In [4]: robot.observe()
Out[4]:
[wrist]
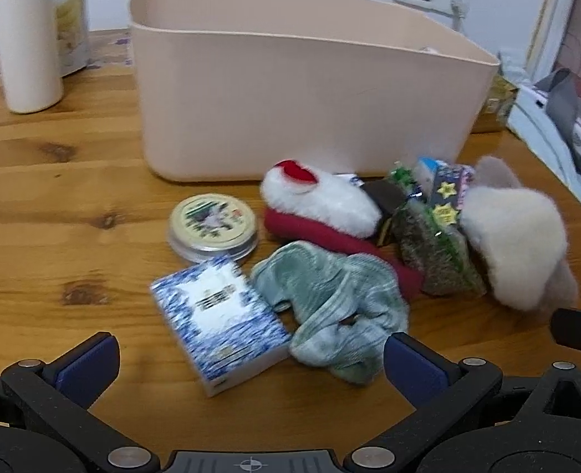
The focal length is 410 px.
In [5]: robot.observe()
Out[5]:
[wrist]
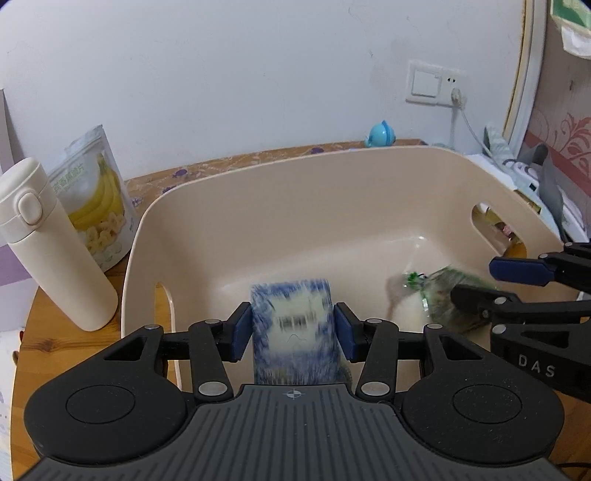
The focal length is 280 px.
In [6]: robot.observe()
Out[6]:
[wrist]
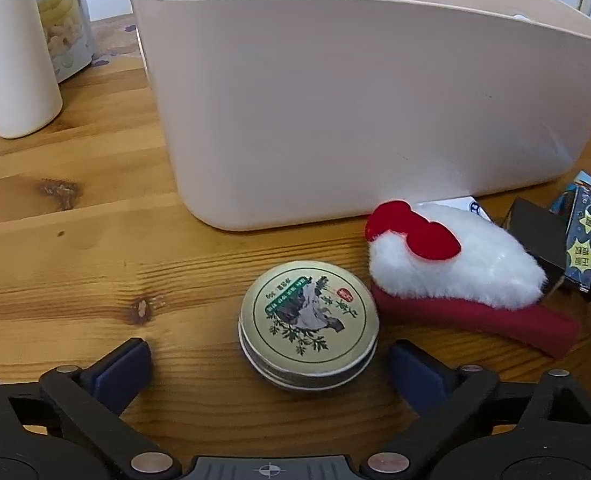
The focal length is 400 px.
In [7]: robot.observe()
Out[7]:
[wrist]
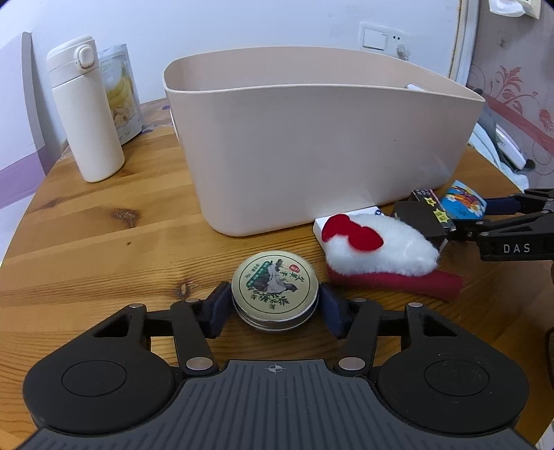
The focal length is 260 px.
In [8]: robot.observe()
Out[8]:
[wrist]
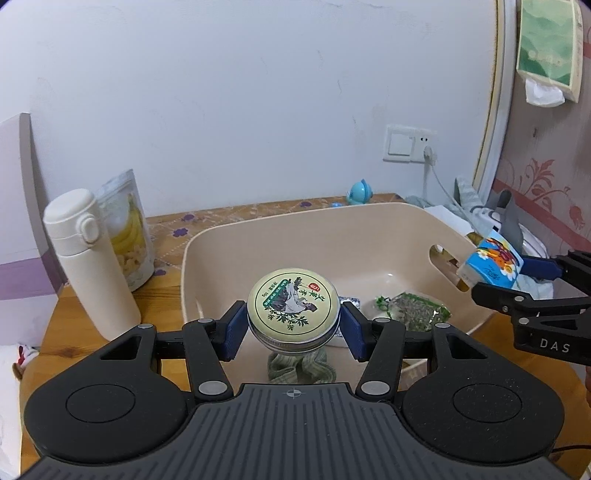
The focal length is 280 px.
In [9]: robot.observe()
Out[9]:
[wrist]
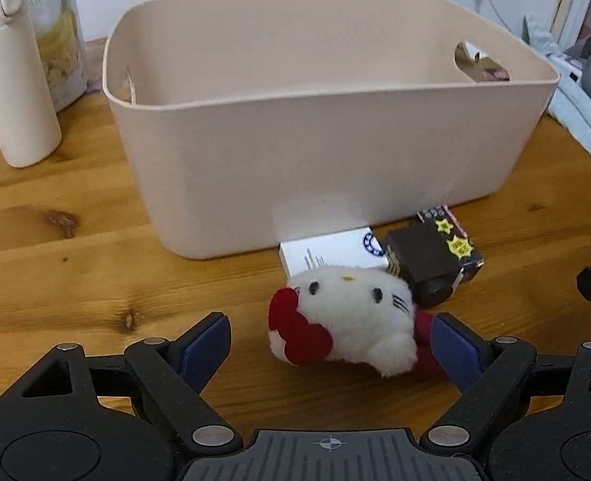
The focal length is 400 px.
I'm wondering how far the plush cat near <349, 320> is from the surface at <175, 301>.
111 millimeters
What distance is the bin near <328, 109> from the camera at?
169 millimeters
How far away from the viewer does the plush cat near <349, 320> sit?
176 millimeters
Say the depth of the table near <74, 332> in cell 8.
270 millimeters
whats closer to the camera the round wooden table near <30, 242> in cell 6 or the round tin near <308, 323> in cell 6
The round tin
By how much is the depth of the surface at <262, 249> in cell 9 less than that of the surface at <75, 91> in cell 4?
136 millimeters
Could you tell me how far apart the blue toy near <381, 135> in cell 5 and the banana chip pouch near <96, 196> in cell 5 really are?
428 millimeters
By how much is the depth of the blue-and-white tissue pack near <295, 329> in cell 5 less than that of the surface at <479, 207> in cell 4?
136 millimeters
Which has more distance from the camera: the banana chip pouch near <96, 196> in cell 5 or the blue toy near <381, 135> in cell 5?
The blue toy
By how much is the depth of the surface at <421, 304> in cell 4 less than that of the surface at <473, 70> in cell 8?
287 millimeters
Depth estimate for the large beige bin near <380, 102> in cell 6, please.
143 millimeters
